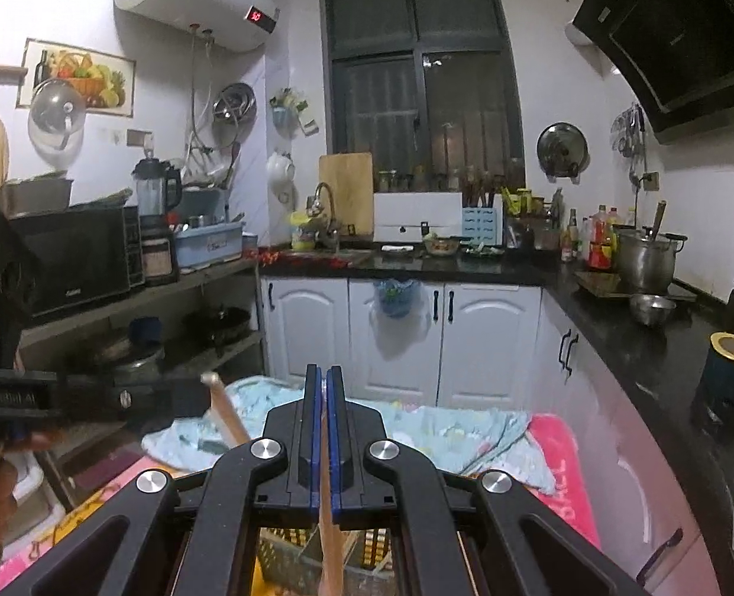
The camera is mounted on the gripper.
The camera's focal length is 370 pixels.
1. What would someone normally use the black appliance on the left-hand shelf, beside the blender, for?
It is a microwave, normally used for heating up food.
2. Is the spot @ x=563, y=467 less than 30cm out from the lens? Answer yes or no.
no
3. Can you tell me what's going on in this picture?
A black two-fingered gripper holds a thin wooden stick above a basket on a cloth-draped surface, in a kitchen with white cabinets and dark countertops.
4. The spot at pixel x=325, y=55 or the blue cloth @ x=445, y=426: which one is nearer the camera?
Of the spot at pixel x=325, y=55 and the blue cloth @ x=445, y=426, the one in front from the camera's view is the blue cloth @ x=445, y=426.
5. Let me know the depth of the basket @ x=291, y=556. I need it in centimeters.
The z-distance from the camera to the basket @ x=291, y=556 is 31.7cm.
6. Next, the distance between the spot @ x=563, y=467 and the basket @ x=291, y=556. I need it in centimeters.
The 3D distance between the spot @ x=563, y=467 and the basket @ x=291, y=556 comes to 50.0cm.
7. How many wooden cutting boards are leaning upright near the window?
One
